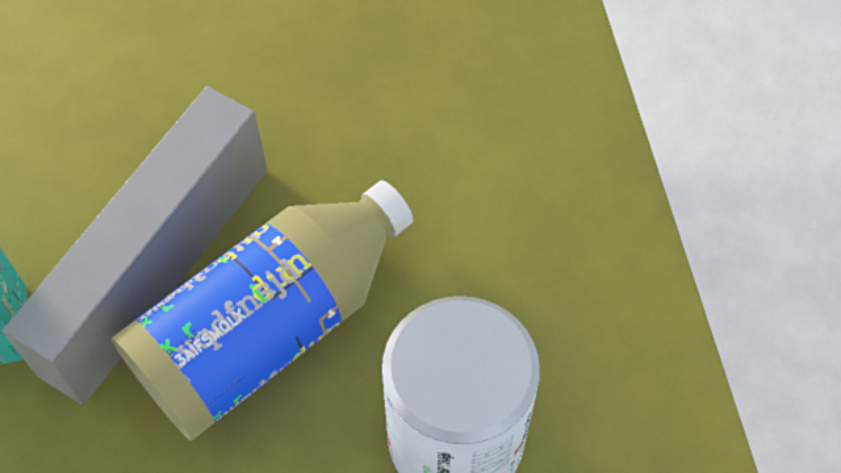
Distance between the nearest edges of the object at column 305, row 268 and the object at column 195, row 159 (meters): 0.006
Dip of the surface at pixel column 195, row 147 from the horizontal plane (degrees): 0
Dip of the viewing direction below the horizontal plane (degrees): 63
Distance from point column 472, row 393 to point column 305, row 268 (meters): 0.128
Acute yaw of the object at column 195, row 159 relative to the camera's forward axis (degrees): 32
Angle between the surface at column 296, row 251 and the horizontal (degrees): 4
